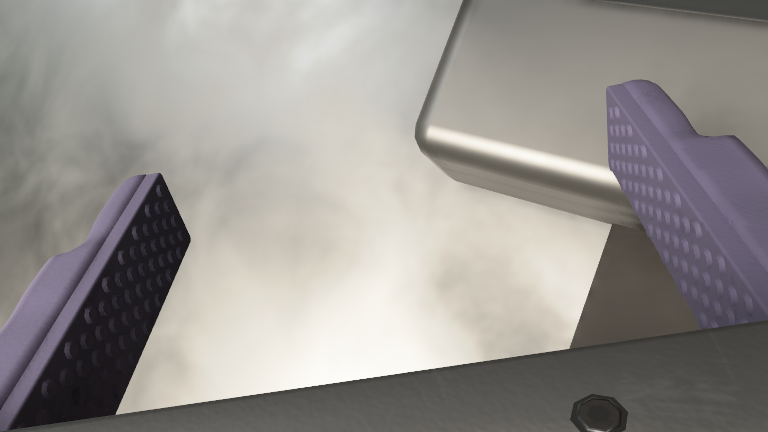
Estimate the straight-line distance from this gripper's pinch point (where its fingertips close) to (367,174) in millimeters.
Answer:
92

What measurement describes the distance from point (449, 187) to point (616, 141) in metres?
0.093

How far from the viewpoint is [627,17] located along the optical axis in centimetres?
17.6

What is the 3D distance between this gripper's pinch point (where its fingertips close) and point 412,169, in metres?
0.085

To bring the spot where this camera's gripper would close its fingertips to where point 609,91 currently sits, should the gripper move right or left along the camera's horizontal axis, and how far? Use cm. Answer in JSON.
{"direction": "right", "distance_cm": 4.7}

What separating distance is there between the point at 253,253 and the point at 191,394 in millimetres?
58

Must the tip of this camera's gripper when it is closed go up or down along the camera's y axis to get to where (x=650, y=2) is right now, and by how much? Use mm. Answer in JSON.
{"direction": "up", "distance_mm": 43}

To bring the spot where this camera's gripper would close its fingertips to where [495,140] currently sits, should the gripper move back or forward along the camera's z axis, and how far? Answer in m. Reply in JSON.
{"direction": "forward", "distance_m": 0.031}

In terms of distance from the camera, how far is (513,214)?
0.713 feet

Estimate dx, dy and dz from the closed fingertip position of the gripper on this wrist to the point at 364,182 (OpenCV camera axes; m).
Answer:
(-0.007, -0.001, 0.091)

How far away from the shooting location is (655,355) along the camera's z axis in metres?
0.062

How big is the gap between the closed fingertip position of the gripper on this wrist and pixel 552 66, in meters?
0.062

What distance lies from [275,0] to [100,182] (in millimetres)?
114

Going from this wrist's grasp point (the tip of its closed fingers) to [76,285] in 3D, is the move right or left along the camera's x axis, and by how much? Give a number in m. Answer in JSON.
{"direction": "left", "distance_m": 0.055}

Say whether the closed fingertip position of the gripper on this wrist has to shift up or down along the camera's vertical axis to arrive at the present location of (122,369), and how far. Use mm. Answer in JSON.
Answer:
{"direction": "down", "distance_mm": 39}

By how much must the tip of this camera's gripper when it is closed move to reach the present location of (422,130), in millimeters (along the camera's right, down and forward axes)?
(11, -14, 42)

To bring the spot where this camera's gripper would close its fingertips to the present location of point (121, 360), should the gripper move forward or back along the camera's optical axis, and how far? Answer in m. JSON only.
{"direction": "back", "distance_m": 0.031}

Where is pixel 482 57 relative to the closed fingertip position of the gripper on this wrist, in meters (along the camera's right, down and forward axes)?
(0.029, -0.035, 0.039)

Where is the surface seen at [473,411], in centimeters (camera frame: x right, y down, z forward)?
(0.8, 1.8, 6.1)

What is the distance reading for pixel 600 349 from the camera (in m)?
0.064
